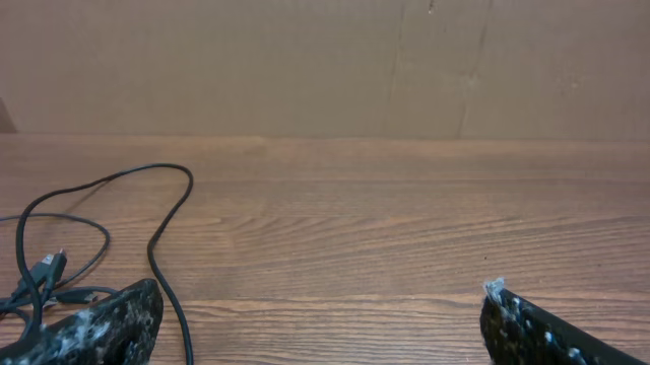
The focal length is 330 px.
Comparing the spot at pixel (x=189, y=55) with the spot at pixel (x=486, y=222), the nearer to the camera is the spot at pixel (x=486, y=222).
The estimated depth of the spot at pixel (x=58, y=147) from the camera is 21.6 inches.
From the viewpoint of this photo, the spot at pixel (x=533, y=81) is 23.3 inches away.
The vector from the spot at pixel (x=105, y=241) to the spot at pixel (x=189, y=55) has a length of 13.1 inches.
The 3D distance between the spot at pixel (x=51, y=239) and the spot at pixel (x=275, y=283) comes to 10.1 inches.
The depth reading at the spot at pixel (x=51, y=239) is 14.0 inches.
